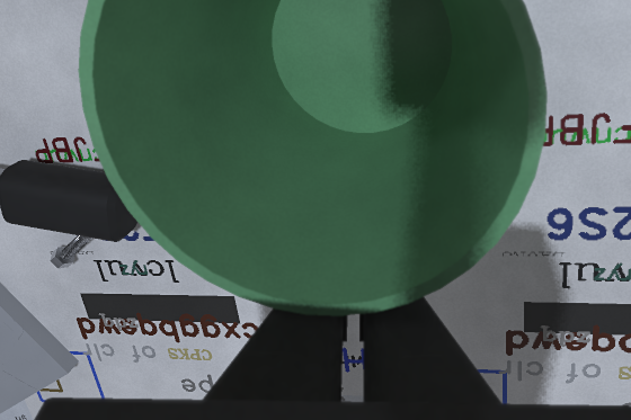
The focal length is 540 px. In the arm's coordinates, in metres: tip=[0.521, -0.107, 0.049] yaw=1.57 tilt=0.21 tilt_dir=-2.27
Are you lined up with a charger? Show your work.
Charger: pixel (62, 200)
Where the gripper would land: (373, 189)
Error right in the image ≈ -0.111 m
Error up in the image ≈ -0.006 m
Image right, in the arm's axes = (cos(yaw), sin(yaw)) = (cos(1.57), sin(1.57)) = (0.001, 1.000)
Image up, in the arm's axes = (-sin(yaw), cos(yaw)) = (-1.000, 0.001)
Move = error right · image right + error up · image up = -0.111 · (0.001, 1.000) + (-0.006) · (-1.000, 0.001) = (0.006, -0.111) m
New position = tip + move = (0.521, -0.107) + (0.006, -0.111) = (0.527, -0.218) m
Length of the move = √(0.006² + (-0.111)²) = 0.111 m
Lined up (within 0.02 m)? 0.111 ≥ 0.02, so no
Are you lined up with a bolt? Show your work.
Bolt: pixel (68, 252)
Where the gripper would land: (373, 189)
Error right in the image ≈ -0.125 m
Error up in the image ≈ -0.038 m
Image right, in the arm's axes = (cos(yaw), sin(yaw)) = (cos(1.57), sin(1.57)) = (0.001, 1.000)
Image up, in the arm's axes = (-sin(yaw), cos(yaw)) = (-1.000, 0.001)
Move = error right · image right + error up · image up = -0.125 · (0.001, 1.000) + (-0.038) · (-1.000, 0.001) = (0.038, -0.125) m
New position = tip + move = (0.521, -0.107) + (0.038, -0.125) = (0.559, -0.232) m
Length of the move = √(0.038² + (-0.125)²) = 0.131 m
Lined up (within 0.02 m)? 0.131 ≥ 0.02, so no
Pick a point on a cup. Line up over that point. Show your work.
Cup: pixel (313, 89)
Where the gripper would land: (373, 189)
Error right in the image ≈ -0.020 m
Error up in the image ≈ 0.037 m
Image right, in the arm's axes = (cos(yaw), sin(yaw)) = (cos(1.57), sin(1.57)) = (0.001, 1.000)
Image up, in the arm's axes = (-sin(yaw), cos(yaw)) = (-1.000, 0.001)
Move = error right · image right + error up · image up = -0.020 · (0.001, 1.000) + 0.037 · (-1.000, 0.001) = (-0.037, -0.020) m
New position = tip + move = (0.521, -0.107) + (-0.037, -0.020) = (0.484, -0.127) m
Length of the move = √((-0.037)² + (-0.020)²) = 0.042 m
Lined up before the move (within 0.02 m)? 0.042 ≥ 0.02, so no
